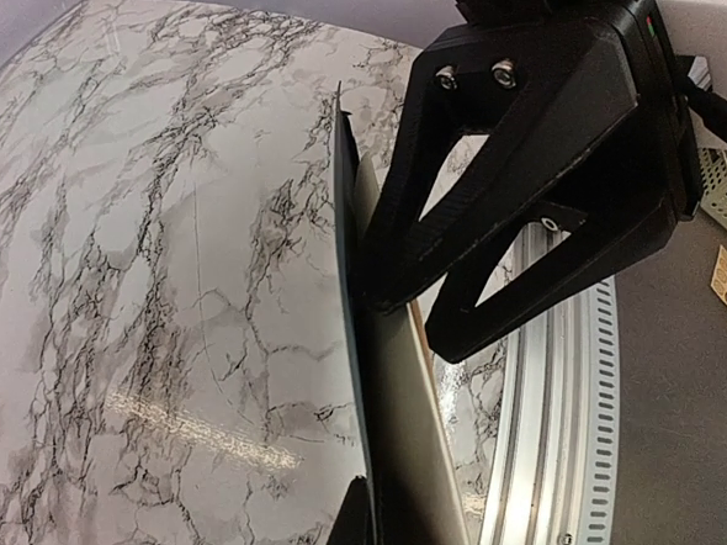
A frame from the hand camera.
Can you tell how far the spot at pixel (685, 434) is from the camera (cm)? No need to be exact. 31 centimetres
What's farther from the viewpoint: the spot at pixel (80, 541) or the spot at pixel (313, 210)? the spot at pixel (313, 210)
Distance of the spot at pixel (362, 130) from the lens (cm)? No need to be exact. 41 centimetres
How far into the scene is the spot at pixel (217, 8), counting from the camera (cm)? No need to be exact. 50 centimetres
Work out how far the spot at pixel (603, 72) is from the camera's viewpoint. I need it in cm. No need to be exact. 7 centimetres
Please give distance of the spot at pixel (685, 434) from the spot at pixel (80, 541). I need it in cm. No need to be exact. 53 centimetres
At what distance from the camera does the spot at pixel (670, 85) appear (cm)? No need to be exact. 9 centimetres
